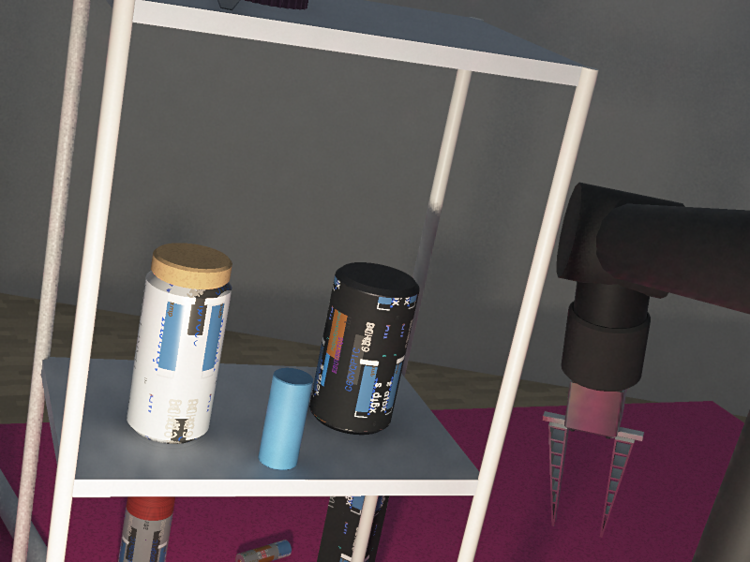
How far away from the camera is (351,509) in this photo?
3.809ft

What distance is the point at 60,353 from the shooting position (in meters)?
3.17

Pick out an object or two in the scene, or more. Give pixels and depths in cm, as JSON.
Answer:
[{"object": "bottle", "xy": [146, 528], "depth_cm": 119.0}, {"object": "can", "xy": [363, 347], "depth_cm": 89.4}]

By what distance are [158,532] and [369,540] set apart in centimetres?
21.4

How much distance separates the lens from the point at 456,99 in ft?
3.20

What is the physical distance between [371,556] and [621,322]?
0.36 m

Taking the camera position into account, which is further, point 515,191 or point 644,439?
point 515,191

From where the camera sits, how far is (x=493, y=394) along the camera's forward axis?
347.8 cm

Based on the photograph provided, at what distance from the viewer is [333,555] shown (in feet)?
3.88

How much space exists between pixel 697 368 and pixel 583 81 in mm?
3003

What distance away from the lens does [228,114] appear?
333.0 centimetres

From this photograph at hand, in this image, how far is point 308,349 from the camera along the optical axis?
3.53m

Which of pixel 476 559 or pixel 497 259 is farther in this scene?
pixel 497 259

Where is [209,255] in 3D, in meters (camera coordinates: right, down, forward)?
(-0.117, -0.018, 0.837)

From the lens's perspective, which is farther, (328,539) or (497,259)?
(497,259)

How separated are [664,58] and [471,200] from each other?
26.36 inches

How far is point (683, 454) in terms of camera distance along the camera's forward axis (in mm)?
1817

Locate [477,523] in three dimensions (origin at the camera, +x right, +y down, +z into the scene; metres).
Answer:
(0.078, 0.183, 0.899)
